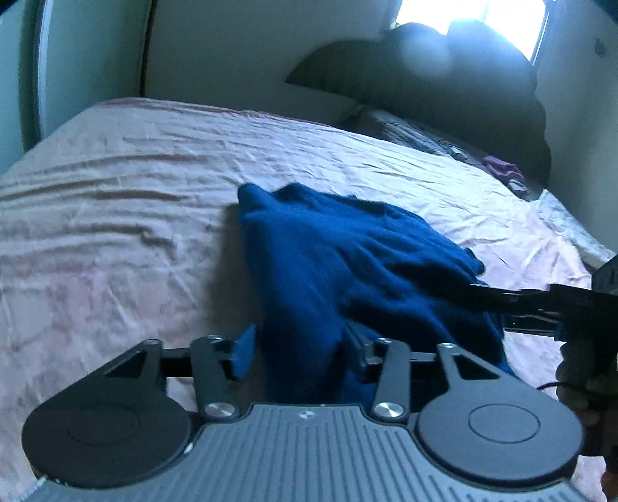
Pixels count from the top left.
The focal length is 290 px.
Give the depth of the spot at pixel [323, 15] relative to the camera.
96.5 cm.
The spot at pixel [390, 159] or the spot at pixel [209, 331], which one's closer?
The spot at pixel [209, 331].
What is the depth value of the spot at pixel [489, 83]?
117.4 cm.
